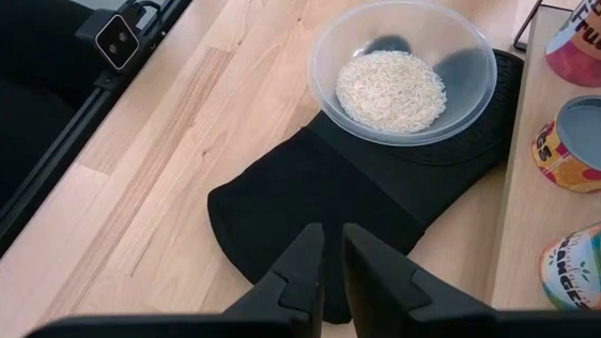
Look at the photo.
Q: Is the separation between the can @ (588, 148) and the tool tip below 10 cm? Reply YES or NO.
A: NO.
